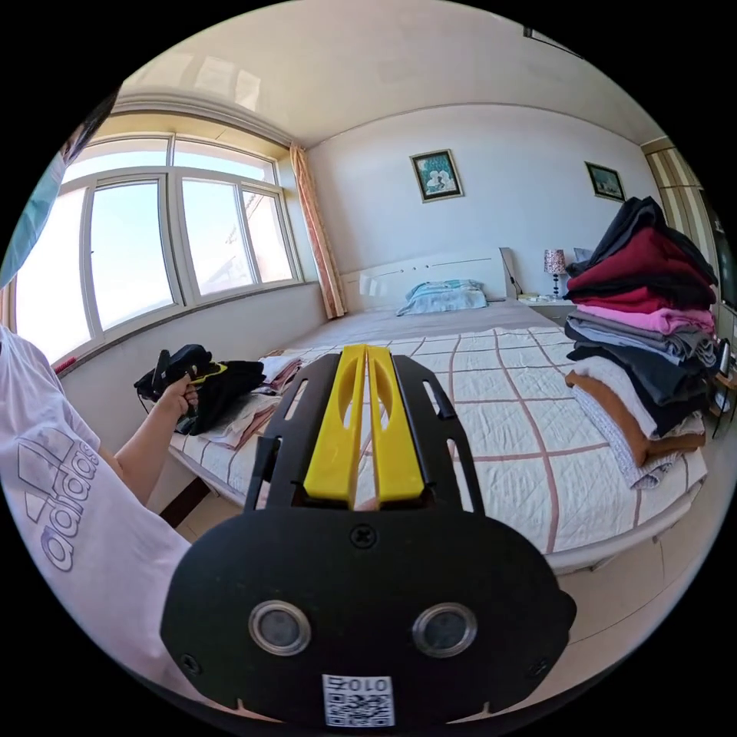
**Question:** What's the z-distance of pixel (342, 271) from the camera? Report lengths in cm. A rough figure will do. Say it as you would aloud.
**Answer:** Two hundred fifty-nine centimetres

**Question:** Which is the more faraway one, pixel (189, 355) or pixel (254, 534)?
**Answer:** Pixel (189, 355)

**Question:** Between pixel (236, 424) and pixel (276, 373), what's the distance? Report lengths in cm. A rough figure will do. Say it as you would aloud.
**Answer:** Thirty-three centimetres

**Question:** how far past pixel (236, 424) is pixel (325, 321), depth-wise
Report lengths in cm. A rough figure will do. Say it as you would aloud.
**Answer:** One hundred ninety centimetres

